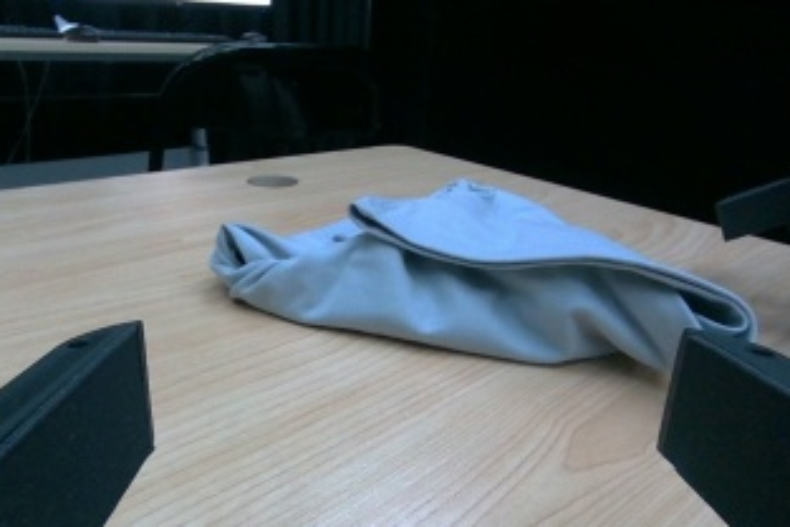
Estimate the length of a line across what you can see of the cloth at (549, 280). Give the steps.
True span ≈ 24.2 cm
Opposite edges: (231, 224), (753, 317)
Span in the image = sqrt((753 - 231)^2 + (317 - 224)^2) = 530 px
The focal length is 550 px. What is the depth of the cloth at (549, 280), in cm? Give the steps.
Depth = focal length * true span / span in the image = 550 * 24.2 / 530 = 25.1 cm
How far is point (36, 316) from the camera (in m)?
0.269
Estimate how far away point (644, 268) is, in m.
0.227
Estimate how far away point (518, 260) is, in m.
0.241
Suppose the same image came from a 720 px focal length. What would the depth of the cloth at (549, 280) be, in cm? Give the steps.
Depth = focal length * true span / span in the image = 720 * 24.2 / 530 = 32.9 cm
